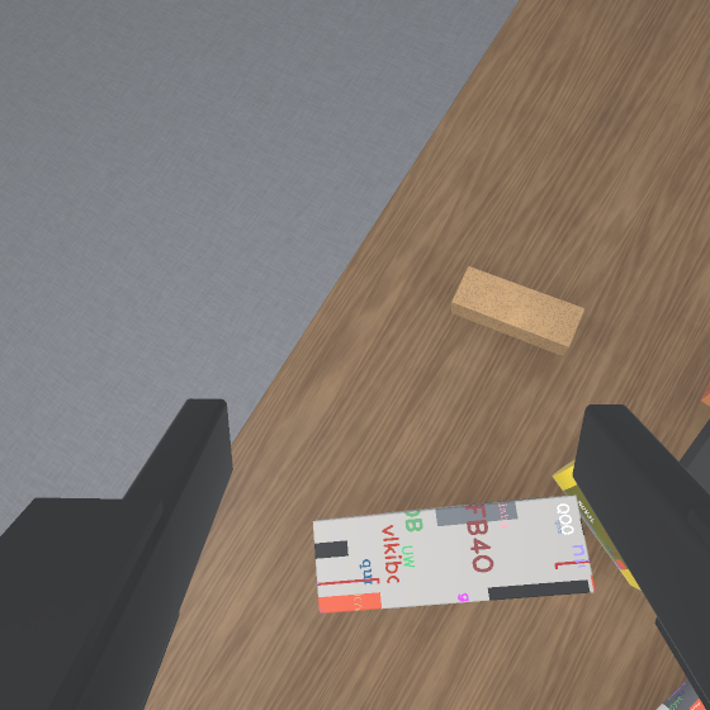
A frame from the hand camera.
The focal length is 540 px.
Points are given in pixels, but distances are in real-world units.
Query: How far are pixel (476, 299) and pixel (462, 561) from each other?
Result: 267 mm
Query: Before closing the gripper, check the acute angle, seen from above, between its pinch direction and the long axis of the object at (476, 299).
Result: 25 deg
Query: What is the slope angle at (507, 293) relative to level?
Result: 0 deg
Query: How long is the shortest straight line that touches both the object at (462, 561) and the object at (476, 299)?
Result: 145 mm
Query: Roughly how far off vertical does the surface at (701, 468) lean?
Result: 90 deg
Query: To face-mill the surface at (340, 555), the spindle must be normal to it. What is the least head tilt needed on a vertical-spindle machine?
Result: 0 deg
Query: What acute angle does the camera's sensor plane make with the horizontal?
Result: 18 deg
